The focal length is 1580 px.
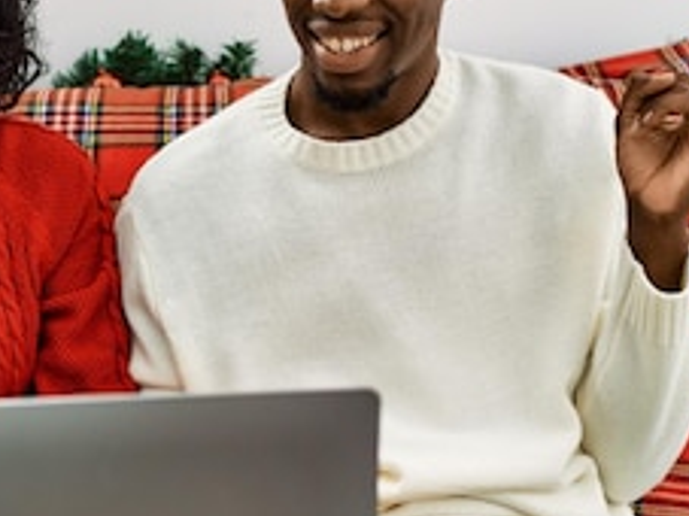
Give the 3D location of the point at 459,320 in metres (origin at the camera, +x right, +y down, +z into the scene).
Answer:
(0.10, 0.05, 1.37)

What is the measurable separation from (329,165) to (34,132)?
0.93 ft

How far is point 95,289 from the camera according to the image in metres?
1.38

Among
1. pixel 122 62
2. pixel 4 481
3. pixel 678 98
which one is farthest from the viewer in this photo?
pixel 122 62

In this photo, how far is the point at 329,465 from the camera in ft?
3.35

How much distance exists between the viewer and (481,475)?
1.33 meters

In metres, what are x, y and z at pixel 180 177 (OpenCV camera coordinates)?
(-0.15, -0.07, 1.42)

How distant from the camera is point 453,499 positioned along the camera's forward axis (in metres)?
1.35

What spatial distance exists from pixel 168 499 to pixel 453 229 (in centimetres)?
47

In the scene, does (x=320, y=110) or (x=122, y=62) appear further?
(x=122, y=62)

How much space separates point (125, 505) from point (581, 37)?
1064mm

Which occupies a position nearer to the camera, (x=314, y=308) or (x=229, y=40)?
(x=314, y=308)

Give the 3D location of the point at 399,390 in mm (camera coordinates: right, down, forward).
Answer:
(45, 112, 1363)

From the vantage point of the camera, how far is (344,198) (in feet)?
4.53

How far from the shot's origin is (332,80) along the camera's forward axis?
135 centimetres

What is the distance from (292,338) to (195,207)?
15cm

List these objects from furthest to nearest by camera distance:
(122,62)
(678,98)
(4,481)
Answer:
(122,62) → (678,98) → (4,481)

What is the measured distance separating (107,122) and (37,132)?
0.15 meters

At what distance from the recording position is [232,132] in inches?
56.7

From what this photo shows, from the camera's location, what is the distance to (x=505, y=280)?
4.51 ft

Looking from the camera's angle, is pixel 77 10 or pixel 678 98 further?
pixel 77 10

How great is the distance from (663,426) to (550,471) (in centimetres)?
10

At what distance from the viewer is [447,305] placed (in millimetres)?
1372
